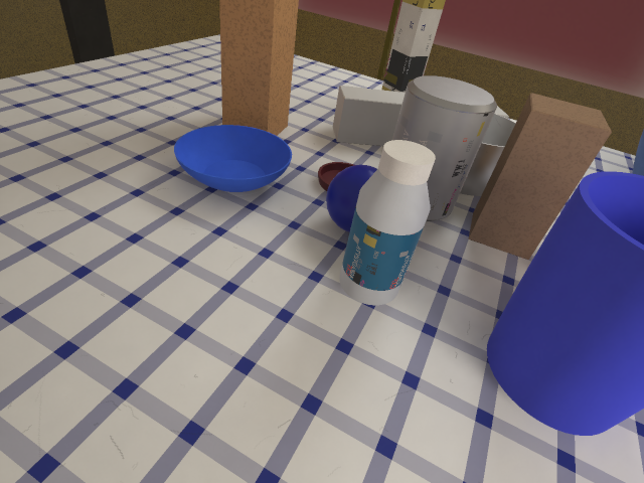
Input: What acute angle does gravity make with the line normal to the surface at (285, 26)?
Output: 90 degrees
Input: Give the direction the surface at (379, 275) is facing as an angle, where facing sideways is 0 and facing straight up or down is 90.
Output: 0 degrees
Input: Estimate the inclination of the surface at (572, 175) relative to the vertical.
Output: 0 degrees
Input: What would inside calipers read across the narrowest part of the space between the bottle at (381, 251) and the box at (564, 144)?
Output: 9 centimetres
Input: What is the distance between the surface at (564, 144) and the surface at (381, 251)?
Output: 16 centimetres
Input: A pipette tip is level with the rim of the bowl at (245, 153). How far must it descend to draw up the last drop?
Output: 3 centimetres
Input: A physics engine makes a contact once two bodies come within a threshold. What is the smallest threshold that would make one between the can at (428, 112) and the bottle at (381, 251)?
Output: 7 centimetres
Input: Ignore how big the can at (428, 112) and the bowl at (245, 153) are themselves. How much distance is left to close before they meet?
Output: 9 centimetres
